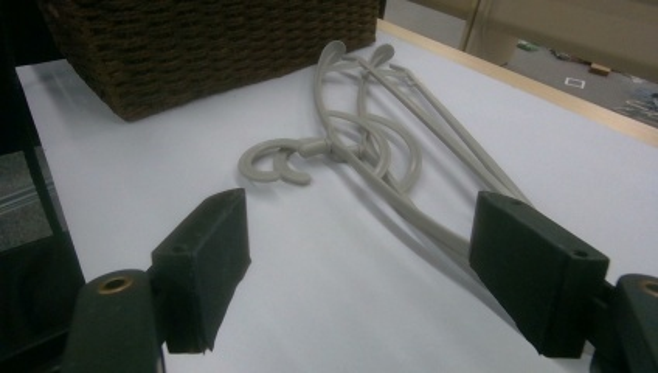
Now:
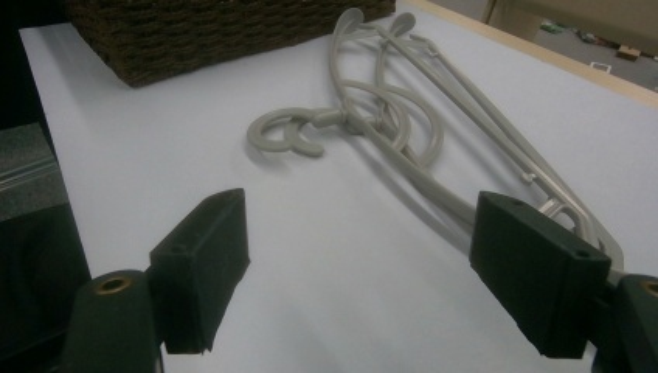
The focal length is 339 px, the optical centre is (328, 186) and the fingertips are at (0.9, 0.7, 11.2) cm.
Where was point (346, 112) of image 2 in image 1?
[331, 142]
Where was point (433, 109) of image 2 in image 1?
[412, 137]
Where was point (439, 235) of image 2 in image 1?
[422, 257]
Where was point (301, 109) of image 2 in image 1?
[289, 140]
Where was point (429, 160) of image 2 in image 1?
[408, 186]
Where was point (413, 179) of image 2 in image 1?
[394, 204]
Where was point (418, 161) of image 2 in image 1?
[398, 187]
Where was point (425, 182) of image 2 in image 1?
[406, 207]
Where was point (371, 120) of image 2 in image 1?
[354, 149]
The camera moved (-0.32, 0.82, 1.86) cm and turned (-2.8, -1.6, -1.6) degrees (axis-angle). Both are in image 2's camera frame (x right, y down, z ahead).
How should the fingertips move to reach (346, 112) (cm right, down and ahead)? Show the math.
In image 1: (331, 142)
Lens distortion: small
Without the rotation = (331, 142) rotated by (2.8, 1.6, 1.6) degrees = (342, 125)
Disparity in y = 125 - 112 = 13 px
Pixels from centre = 125 - 186 = -61 px
Depth = (focal length · move down - pixels from centre · move ahead) / disparity = (339 · 0.82 - (-61) · 1.86) / 13 = (277.98 - (-113.46)) / 13 = 391.44 / 13 = 30.1 cm
Right of the camera = (x - centre x) · depth / focal length = (346 - 328) · 30.1 / 339 = 1.6 cm
Down from the camera = (y - centre y) · depth / focal length = (112 - 186) · 30.1 / 339 = -6.6 cm
From the fingertips = (right, down, depth) - fingertips = (1.6, -6.6, 30.1) - (0.9, 0.7, 11.2) = (0.7, -7.3, 18.9) cm
Would the fingertips close on that exact spot? no
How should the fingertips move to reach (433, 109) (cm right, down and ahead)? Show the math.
In image 1: (412, 137)
Lens distortion: small
Without the rotation = (412, 137) rotated by (2.8, 1.6, 1.6) degrees = (424, 122)
Disparity in y = 122 - 109 = 13 px
Pixels from centre = 122 - 186 = -64 px
Depth = (focal length · move down - pixels from centre · move ahead) / disparity = (339 · 0.82 - (-64) · 1.86) / 13 = (277.98 - (-119.04)) / 13 = 397.02 / 13 = 30.5 cm
Right of the camera = (x - centre x) · depth / focal length = (433 - 328) · 30.5 / 339 = 9.4 cm
Down from the camera = (y - centre y) · depth / focal length = (109 - 186) · 30.5 / 339 = -6.9 cm
From the fingertips = (right, down, depth) - fingertips = (9.4, -6.9, 30.5) - (0.9, 0.7, 11.2) = (8.5, -7.6, 19.3) cm
Would the fingertips close on that exact spot? no
